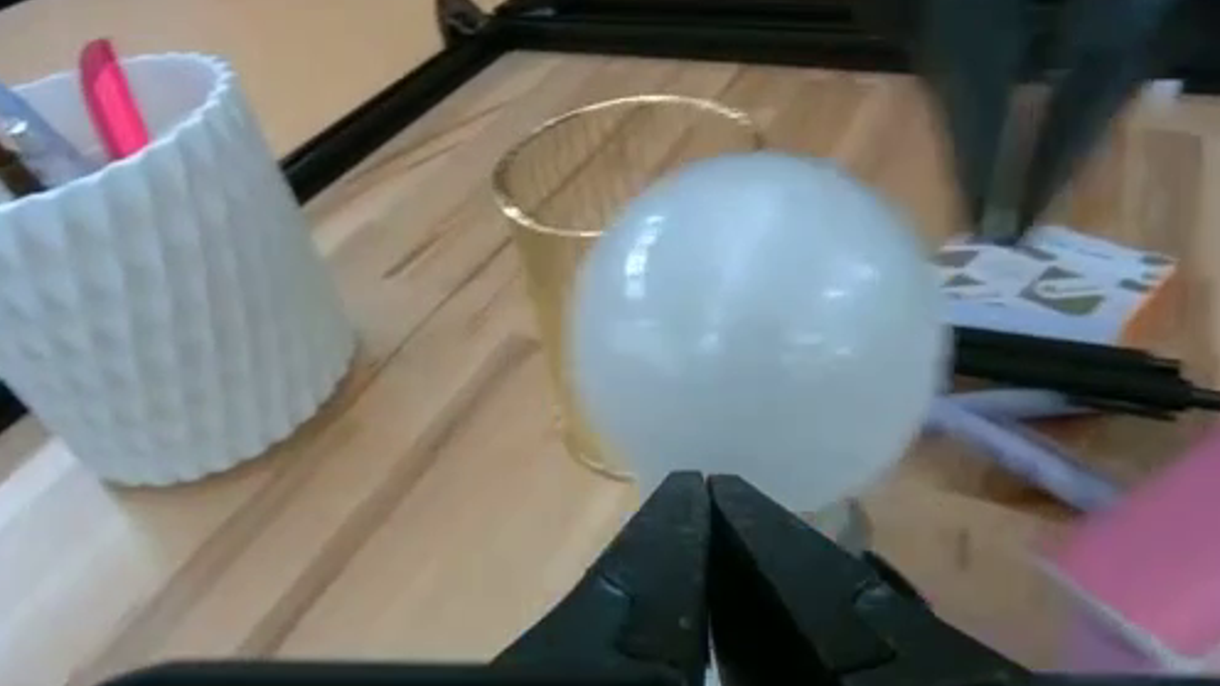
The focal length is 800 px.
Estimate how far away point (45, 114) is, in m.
0.28
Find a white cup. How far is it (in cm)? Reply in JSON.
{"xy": [124, 266], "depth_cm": 23.4}
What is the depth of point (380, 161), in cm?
48.3
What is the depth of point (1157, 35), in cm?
11.4
